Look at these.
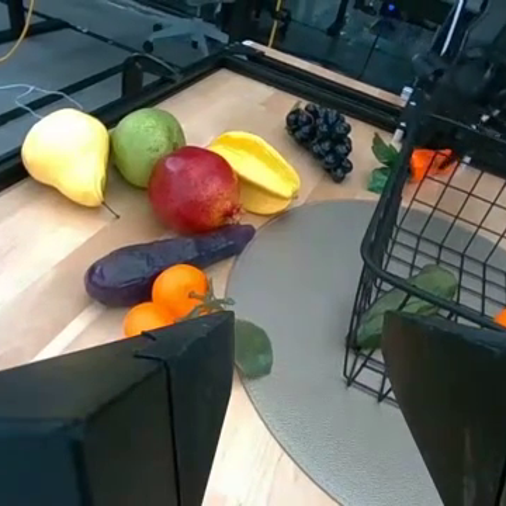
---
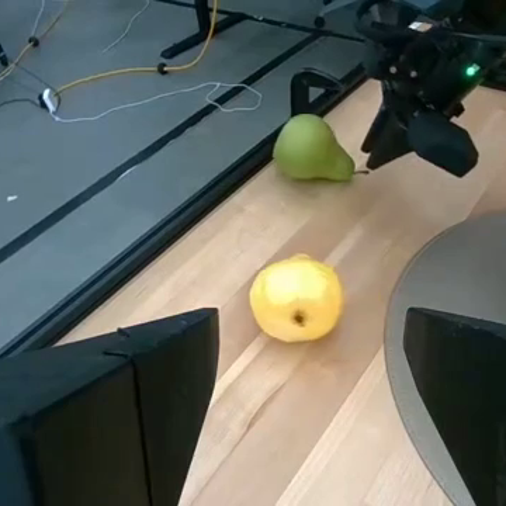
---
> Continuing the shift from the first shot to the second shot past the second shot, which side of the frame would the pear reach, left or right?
Right
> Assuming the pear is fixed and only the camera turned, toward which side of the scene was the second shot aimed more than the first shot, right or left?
Left
